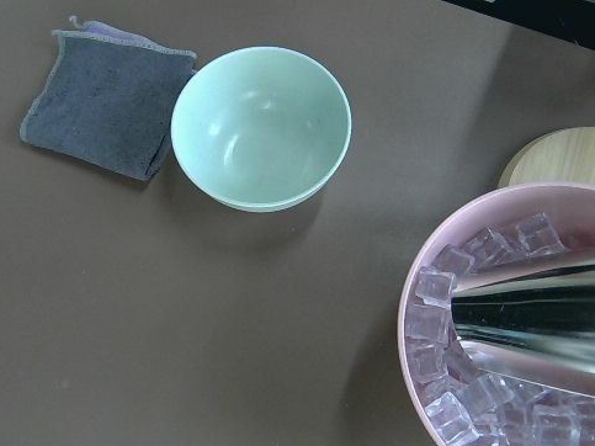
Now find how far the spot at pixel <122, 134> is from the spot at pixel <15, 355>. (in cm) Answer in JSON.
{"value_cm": 19.6}
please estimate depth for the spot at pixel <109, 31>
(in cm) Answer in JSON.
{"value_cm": 50.9}
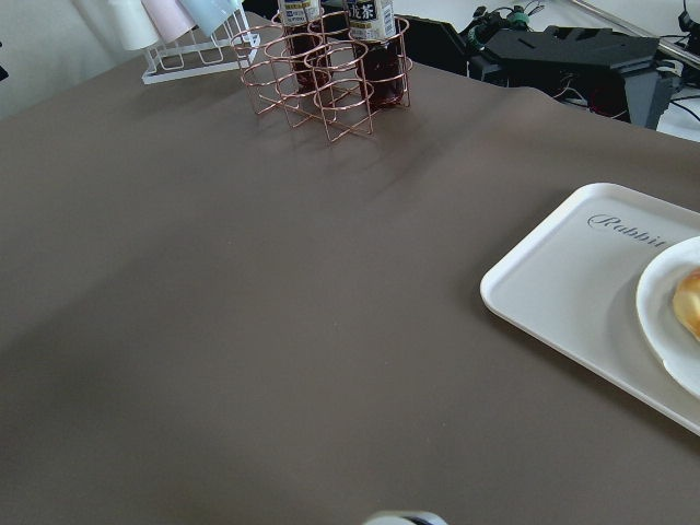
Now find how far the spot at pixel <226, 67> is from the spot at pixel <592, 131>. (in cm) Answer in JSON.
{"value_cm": 69.2}
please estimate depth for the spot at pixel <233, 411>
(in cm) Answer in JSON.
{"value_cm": 45.3}
